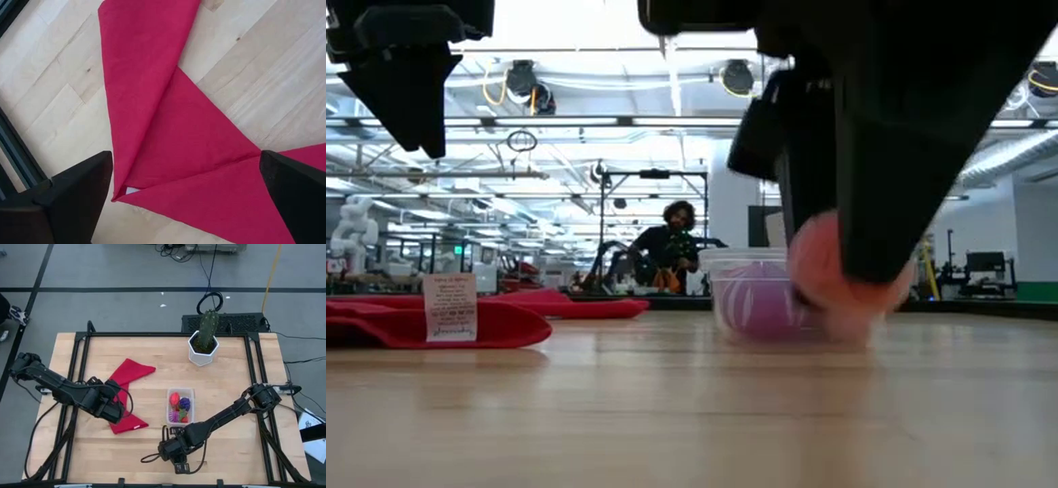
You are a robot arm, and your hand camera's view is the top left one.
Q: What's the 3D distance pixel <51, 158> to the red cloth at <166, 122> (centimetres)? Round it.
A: 18
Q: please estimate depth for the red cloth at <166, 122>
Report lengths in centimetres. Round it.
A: 26
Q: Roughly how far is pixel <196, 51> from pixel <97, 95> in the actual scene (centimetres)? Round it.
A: 14
